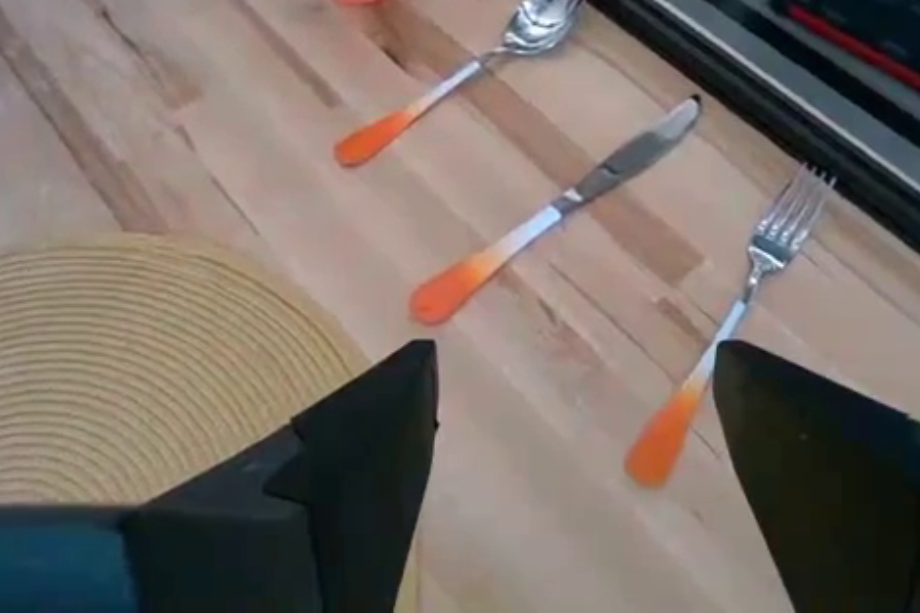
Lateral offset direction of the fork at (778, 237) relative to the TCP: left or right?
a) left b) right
b) right
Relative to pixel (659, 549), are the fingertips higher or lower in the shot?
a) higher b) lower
a) higher
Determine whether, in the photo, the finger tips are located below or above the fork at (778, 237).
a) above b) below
b) below
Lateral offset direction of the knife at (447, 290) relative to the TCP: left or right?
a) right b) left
b) left
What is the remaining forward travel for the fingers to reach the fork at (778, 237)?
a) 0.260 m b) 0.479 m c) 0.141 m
a) 0.260 m
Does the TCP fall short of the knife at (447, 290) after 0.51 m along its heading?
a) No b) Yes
a) No
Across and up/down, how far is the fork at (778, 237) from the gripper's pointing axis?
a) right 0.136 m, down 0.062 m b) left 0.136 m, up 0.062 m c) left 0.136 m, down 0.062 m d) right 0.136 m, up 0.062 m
a) right 0.136 m, down 0.062 m
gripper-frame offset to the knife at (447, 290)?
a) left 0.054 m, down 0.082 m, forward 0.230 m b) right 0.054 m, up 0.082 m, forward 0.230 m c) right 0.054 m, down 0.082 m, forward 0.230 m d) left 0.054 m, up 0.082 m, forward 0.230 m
a) left 0.054 m, down 0.082 m, forward 0.230 m
